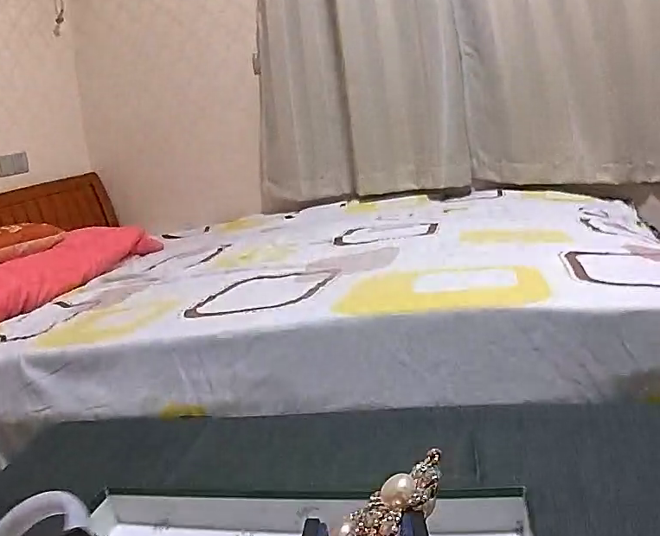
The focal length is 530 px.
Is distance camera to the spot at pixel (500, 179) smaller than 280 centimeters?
Yes
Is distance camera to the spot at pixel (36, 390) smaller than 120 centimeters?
Yes
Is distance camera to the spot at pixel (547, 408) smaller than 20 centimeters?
No
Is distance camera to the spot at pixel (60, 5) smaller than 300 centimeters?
Yes
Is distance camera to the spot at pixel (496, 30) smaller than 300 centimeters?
Yes
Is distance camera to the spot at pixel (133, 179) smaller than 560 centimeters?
Yes
